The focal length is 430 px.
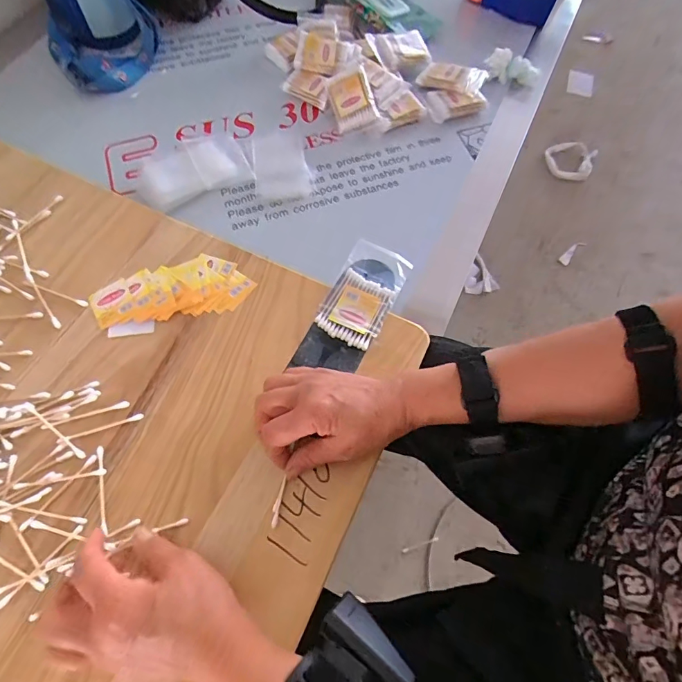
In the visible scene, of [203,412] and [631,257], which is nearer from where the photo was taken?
[203,412]

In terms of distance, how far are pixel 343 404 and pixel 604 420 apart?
0.640 ft

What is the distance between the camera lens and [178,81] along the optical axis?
2.103ft

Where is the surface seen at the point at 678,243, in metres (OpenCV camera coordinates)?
(0.884, -0.255, 1.090)

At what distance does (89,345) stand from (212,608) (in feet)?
0.88

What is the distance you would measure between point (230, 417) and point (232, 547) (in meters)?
0.10

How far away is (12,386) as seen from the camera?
394mm

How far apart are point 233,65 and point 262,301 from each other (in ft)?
1.51

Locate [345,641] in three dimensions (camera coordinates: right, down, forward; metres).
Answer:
(0.003, 0.203, 0.293)

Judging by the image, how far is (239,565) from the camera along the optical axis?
339 millimetres

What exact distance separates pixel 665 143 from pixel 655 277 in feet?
1.61

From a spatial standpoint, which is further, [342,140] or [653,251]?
[653,251]

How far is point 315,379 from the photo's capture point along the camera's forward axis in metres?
0.36

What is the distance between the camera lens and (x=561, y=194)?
123.2cm

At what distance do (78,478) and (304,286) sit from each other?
261 mm

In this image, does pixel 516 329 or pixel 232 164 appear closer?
pixel 232 164

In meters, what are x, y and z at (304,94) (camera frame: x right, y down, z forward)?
(-0.053, -0.360, 0.617)

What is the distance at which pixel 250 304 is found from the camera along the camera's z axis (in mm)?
432

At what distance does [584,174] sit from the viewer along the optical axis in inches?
46.21

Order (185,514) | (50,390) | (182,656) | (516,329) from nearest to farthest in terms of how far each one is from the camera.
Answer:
(182,656)
(185,514)
(50,390)
(516,329)

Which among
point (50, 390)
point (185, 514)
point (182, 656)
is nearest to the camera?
point (182, 656)

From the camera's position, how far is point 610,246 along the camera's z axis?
108.0cm

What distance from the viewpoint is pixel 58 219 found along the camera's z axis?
467 mm
